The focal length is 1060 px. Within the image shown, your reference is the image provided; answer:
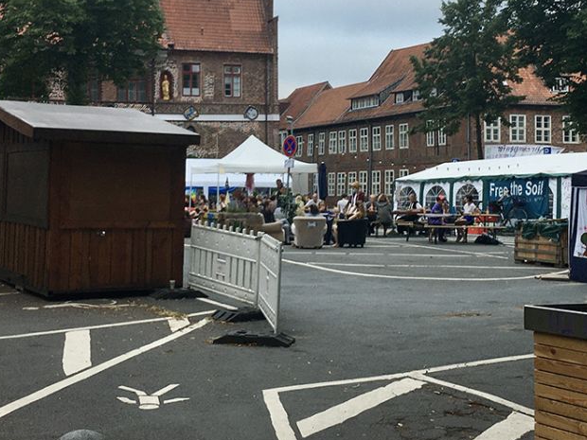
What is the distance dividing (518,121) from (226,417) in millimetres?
69594

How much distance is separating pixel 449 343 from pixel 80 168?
6456 millimetres

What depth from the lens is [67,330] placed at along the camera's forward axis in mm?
12362

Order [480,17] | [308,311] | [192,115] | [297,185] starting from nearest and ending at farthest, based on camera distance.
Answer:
1. [308,311]
2. [297,185]
3. [480,17]
4. [192,115]

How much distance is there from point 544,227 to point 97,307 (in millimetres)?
12339

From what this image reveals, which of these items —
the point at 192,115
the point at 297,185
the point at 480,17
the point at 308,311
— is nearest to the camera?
the point at 308,311

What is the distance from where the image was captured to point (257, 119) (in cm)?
6425

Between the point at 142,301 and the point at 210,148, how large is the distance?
48050 millimetres

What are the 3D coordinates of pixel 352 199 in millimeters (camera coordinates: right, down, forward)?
(1966, -700, 35083)

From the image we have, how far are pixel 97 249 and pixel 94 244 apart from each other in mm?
85

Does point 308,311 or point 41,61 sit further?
point 41,61

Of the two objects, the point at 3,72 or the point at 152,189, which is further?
the point at 3,72

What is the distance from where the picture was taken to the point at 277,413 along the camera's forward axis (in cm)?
808

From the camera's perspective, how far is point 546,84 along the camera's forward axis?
45.2m

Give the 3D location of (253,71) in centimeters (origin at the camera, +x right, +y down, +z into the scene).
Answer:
(-247, -913, 6456)

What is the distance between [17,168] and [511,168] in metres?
23.5

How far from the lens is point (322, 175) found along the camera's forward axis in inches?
1776

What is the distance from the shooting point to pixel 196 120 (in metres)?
63.2

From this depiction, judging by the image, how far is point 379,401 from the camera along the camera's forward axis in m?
8.53

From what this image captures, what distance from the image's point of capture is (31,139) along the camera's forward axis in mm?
15919

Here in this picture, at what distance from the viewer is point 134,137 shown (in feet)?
50.7

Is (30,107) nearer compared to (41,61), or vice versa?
(30,107)

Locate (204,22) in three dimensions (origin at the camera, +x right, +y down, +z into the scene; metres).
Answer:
(-5.53, -12.35, 65.49)
